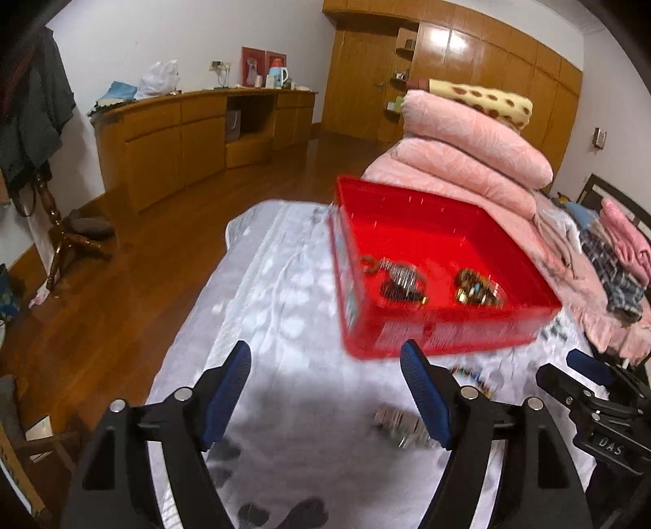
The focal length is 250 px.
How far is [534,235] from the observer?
0.667 m

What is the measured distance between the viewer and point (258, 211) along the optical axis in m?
0.349

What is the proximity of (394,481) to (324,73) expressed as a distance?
4.140 metres

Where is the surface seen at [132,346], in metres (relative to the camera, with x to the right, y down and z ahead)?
(-0.659, 0.239, 0.643)

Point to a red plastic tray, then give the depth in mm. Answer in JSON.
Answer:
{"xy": [431, 337], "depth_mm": 175}

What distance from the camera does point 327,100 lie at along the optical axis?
3145 millimetres

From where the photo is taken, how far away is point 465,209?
34.6 centimetres

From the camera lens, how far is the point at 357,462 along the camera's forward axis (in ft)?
0.427

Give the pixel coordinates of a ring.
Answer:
(400, 276)

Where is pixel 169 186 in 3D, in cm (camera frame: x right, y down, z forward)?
(-90.8, -53.0, 118.3)

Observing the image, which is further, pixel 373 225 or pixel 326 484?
pixel 373 225

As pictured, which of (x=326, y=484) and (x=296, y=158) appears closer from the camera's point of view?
(x=326, y=484)

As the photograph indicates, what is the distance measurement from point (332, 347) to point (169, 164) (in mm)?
1447

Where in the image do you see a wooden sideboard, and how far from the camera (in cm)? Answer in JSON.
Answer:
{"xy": [183, 134], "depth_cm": 109.0}

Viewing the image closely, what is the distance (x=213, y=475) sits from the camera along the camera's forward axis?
107 mm

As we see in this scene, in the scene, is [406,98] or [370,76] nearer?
[406,98]

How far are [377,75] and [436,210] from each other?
3581mm

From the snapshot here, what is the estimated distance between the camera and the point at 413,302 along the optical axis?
9.45 inches

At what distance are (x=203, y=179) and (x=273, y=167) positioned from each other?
0.571m

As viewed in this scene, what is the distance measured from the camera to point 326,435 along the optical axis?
14.3 cm
